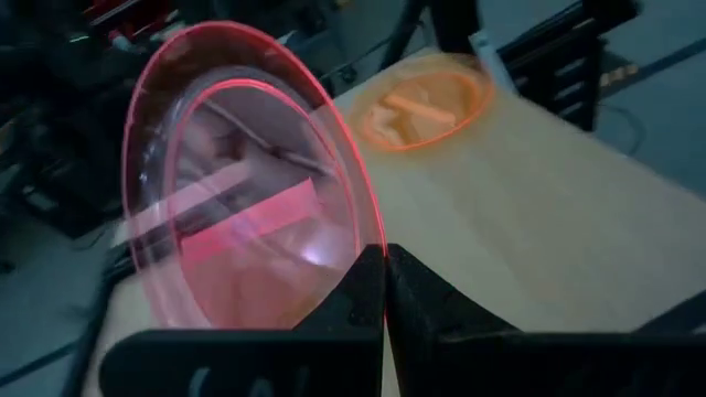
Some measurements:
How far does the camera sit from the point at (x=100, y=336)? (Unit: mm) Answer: Approx. 574 millimeters
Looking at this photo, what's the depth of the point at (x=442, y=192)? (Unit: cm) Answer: Approx. 30.1 centimeters
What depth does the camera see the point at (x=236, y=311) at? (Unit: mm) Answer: Approx. 150 millimeters
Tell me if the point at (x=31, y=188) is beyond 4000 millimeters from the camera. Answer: Nope
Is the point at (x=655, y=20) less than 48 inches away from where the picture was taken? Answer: Nope
